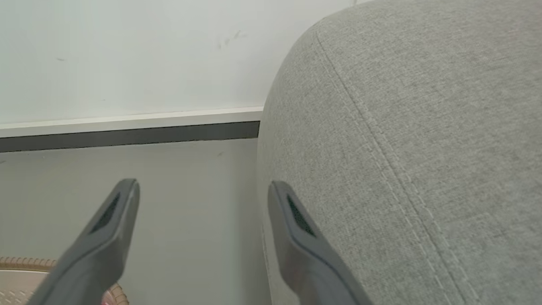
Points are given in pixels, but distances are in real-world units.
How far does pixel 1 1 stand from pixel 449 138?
1.994 ft

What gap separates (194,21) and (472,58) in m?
0.420

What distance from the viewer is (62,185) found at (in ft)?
1.839

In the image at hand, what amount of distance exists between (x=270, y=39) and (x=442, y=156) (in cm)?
44.4

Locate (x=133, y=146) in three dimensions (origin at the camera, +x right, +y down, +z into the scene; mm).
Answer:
(-286, -15, 651)

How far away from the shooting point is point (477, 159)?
15.7cm

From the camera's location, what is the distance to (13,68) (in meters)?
0.509

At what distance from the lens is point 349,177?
18.7 centimetres

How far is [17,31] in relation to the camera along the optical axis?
18.67 inches

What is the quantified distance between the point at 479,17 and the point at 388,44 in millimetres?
59

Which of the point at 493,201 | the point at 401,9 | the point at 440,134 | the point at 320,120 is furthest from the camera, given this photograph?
the point at 401,9

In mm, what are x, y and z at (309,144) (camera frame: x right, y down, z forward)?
(25, -6, 230)

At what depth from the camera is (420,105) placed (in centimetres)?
18.7

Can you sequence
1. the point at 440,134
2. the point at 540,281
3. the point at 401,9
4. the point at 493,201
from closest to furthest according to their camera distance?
the point at 540,281
the point at 493,201
the point at 440,134
the point at 401,9

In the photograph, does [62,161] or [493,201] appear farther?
[62,161]

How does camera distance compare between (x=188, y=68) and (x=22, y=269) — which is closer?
(x=22, y=269)

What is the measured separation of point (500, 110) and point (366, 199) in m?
0.072

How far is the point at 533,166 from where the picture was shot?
147 millimetres

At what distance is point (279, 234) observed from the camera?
95mm

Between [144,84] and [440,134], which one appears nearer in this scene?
[440,134]

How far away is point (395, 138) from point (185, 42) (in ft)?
1.459

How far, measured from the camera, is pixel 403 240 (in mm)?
148

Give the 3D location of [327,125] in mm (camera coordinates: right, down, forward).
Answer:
(34, -17, 221)
